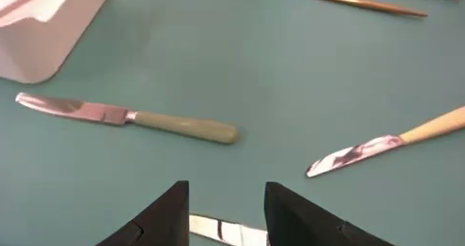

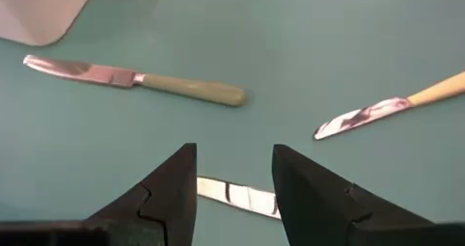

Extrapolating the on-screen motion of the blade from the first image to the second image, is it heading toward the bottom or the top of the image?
The top

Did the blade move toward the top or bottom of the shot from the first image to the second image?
Top

